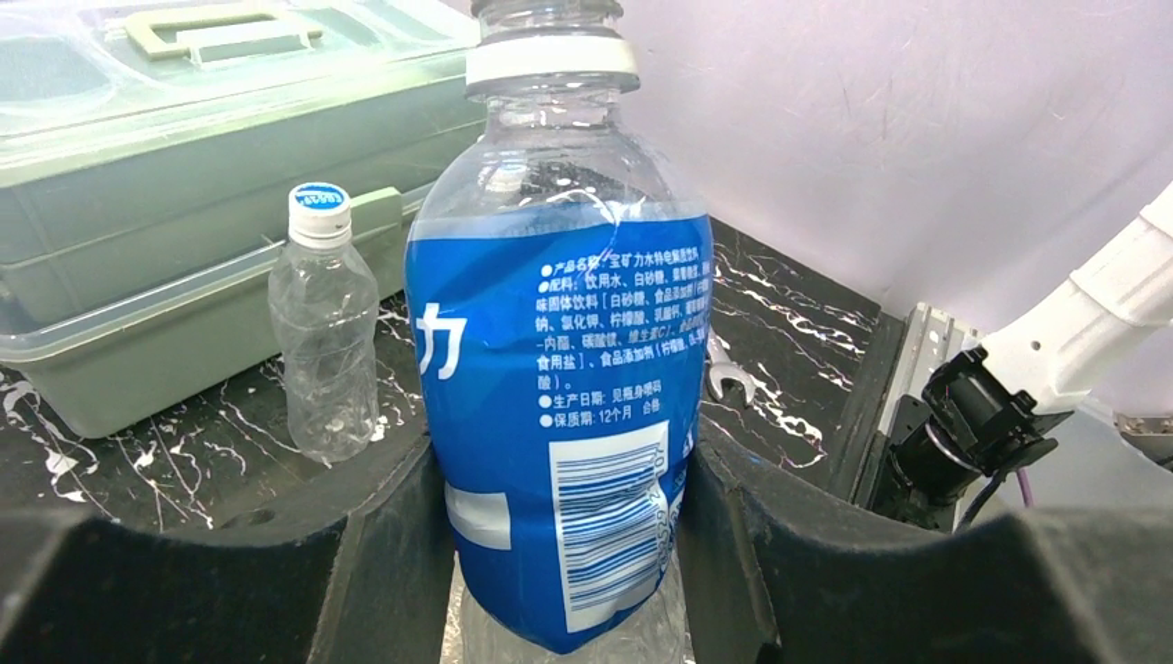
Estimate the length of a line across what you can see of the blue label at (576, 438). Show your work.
Physical size ≈ 4.6 cm
Edges: (434, 450), (696, 429)
Size in the image = √((696 - 434)² + (450 - 429)²) = 263 px
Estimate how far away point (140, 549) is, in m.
0.042
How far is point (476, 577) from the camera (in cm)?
10.7
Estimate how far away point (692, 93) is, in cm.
77.0
